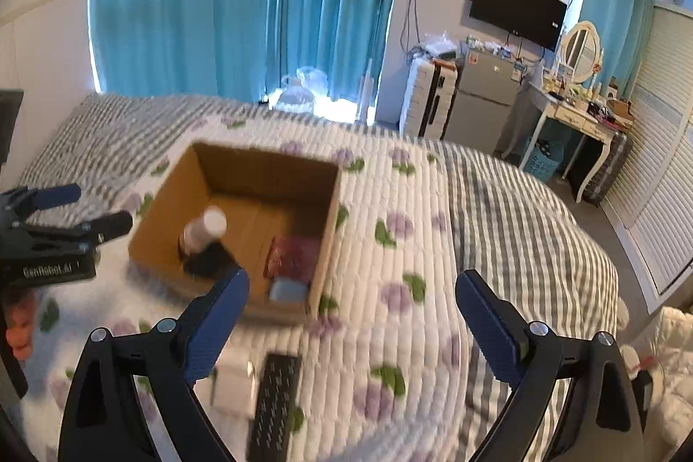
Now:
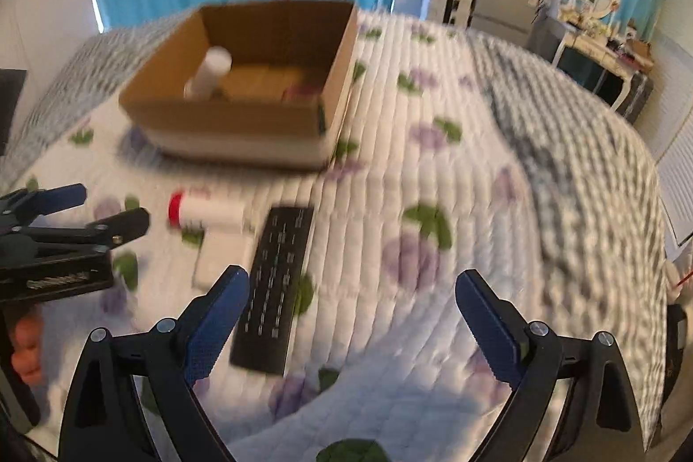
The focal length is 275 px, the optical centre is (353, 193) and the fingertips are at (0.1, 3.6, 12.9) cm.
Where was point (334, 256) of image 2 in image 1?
[318, 395]
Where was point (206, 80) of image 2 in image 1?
[204, 236]
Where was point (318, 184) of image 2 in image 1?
[304, 337]
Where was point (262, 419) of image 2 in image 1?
out of view
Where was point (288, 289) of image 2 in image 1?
[286, 418]
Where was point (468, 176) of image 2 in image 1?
[422, 345]
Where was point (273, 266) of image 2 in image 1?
[274, 401]
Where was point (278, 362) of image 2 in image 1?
out of view
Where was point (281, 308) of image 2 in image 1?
[281, 430]
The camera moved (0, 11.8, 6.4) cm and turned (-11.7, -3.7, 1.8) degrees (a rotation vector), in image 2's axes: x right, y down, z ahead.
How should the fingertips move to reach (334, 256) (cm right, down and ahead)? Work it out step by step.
Same point in image 1: (318, 395)
Lens distortion: too large to triangulate
Depth by eye ≈ 21.4 cm
Right of the camera = (x - centre x) × depth / focal length = (334 - 353) × 21.4 / 275 = -1.5 cm
Down from the camera = (y - centre y) × depth / focal length = (256 - 193) × 21.4 / 275 = 4.9 cm
From the fingertips = (right, down, depth) - fingertips = (-1.5, 4.9, 21.4) - (0.1, 3.6, 12.9) = (-1.6, 1.3, 8.5) cm
Between the fingers? no
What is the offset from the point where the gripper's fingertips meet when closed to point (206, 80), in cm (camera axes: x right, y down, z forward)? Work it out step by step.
Same point in image 1: (204, 236)
Lens distortion: too large to triangulate
Depth by eye ≈ 25.1 cm
Right of the camera ≈ -16.1 cm
Down from the camera ≈ -12.3 cm
From the fingertips = (right, down, depth) - fingertips = (-16.1, -12.3, 25.1) - (0.1, 3.6, 12.9) = (-16.2, -15.9, 12.2) cm
Between the fingers? no
